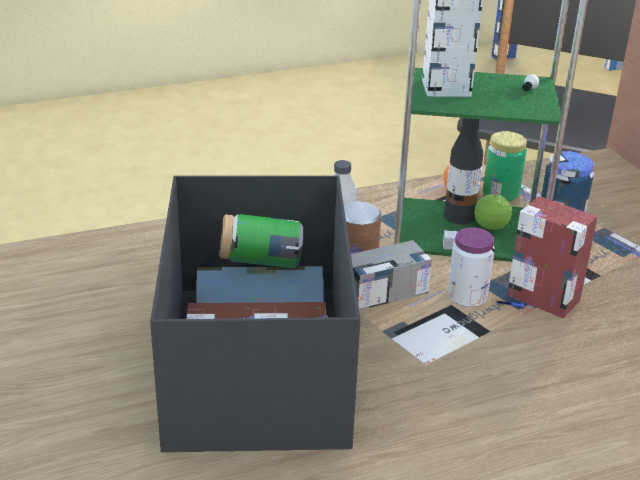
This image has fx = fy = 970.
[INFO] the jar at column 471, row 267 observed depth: 1.6 meters
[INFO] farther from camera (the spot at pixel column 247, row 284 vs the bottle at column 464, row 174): the bottle at column 464, row 174
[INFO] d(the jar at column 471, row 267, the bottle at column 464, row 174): 0.3 meters
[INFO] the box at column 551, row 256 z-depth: 1.6 meters
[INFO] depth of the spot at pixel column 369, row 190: 1.9 meters
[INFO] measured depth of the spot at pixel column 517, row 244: 1.6 meters
